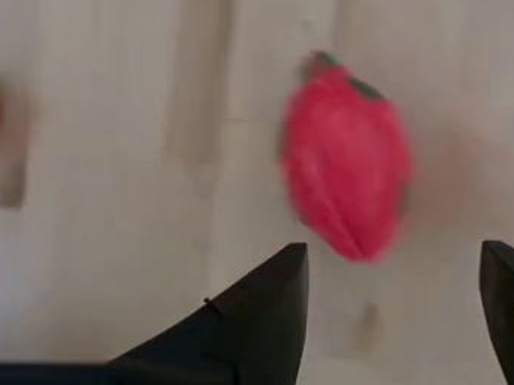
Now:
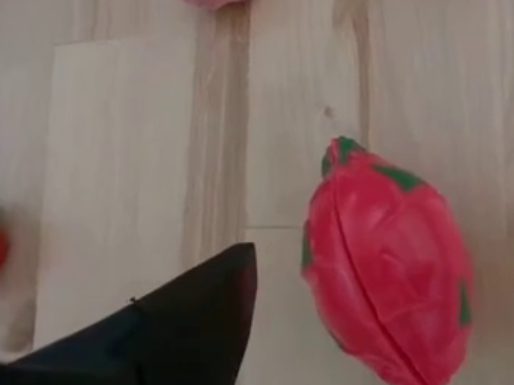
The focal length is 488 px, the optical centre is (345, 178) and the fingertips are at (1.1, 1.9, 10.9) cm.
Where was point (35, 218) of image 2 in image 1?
[23, 89]
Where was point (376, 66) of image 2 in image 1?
out of view
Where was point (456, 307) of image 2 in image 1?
[395, 197]
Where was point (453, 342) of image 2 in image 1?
[388, 222]
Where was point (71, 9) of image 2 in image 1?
out of view
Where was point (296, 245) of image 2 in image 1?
[271, 138]
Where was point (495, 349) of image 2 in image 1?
[421, 235]
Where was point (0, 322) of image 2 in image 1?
out of view
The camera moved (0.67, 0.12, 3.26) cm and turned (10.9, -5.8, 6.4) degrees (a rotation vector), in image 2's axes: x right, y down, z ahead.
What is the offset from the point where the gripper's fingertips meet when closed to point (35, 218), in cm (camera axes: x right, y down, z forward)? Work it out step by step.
Same point in image 1: (23, 89)
Lens distortion: small
Without the rotation = (23, 89) rotated by (-10.9, 5.8, -6.4) degrees = (90, 216)
Parallax in x = 90 − 35 = 55 px
Pixels from centre = 90 − 345 = -255 px
Depth = (focal length × move right − pixels from centre × move ahead) / parallax = (488 × 0.67 − (-255) × 3.26) / 55 = (326.96 − (-831.3)) / 55 = 1158.26 / 55 = 21.1 cm
Right of the camera ≈ -13.6 cm
Down from the camera ≈ 1.8 cm
Offset = (right, down, depth) − fingertips = (-13.6, 1.8, 21.1) − (1.1, 1.9, 10.9) = (-14.7, -0.1, 10.2) cm
Between the fingers? no
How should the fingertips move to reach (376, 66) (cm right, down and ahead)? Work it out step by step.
Same point in image 1: out of view, so can't triangulate
Depth ≈ 17.7 cm
Right of the camera = (x − centre x) × depth / focal length = (376 − 345) × 17.7 / 488 = 1.1 cm
Down from the camera = (y − centre y) × depth / focal length = (66 − 178) × 17.7 / 488 = -4.1 cm
Offset = (right, down, depth) − fingertips = (1.1, -4.1, 17.7) − (1.1, 1.9, 10.9) = (0.0, -6.0, 6.8) cm
Between the fingers? no
